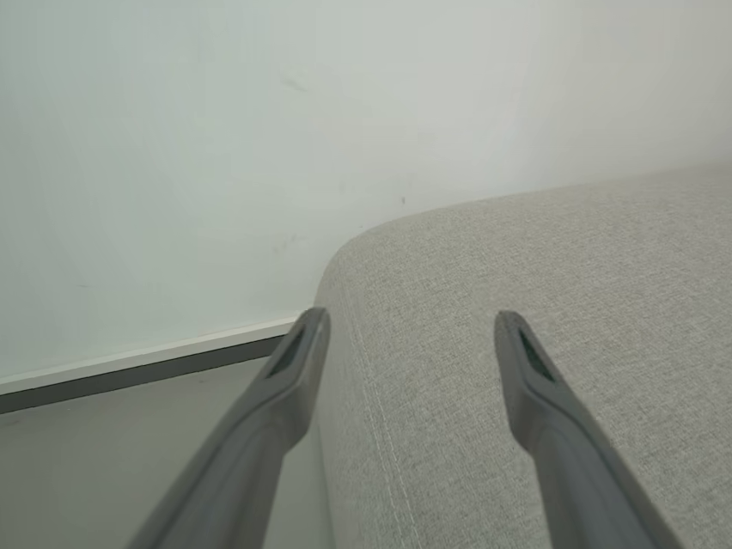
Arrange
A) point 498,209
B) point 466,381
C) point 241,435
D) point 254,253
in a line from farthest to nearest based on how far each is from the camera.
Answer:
point 254,253
point 498,209
point 466,381
point 241,435

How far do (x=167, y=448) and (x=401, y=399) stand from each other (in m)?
0.53

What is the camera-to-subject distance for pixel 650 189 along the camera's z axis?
36.8cm

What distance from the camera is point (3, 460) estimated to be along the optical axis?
64.1 cm

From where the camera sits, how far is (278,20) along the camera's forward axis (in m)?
0.52

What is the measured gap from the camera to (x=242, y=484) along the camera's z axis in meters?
0.07

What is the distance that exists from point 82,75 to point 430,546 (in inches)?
23.52

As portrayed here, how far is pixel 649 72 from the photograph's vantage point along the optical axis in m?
0.62

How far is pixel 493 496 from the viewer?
180 millimetres

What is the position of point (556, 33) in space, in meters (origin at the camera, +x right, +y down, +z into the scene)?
(0.265, -0.338, 0.572)

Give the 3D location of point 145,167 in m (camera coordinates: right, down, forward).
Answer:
(-0.281, -0.137, 0.581)

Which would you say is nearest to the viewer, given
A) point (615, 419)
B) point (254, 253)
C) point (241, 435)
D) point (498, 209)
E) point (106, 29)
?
point (241, 435)

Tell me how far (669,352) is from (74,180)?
0.66 meters

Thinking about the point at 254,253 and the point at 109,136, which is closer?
the point at 109,136

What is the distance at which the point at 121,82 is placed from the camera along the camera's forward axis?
20.78 inches

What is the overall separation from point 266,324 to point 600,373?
2.000 feet

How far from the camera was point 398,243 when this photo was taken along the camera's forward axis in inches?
14.78

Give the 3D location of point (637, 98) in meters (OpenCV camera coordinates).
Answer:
(0.434, -0.286, 0.637)

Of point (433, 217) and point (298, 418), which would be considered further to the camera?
point (433, 217)

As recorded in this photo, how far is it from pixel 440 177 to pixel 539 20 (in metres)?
0.25

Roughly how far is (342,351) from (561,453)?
25.7 centimetres

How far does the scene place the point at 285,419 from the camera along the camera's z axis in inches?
3.28

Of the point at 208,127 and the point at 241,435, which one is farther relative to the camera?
the point at 208,127
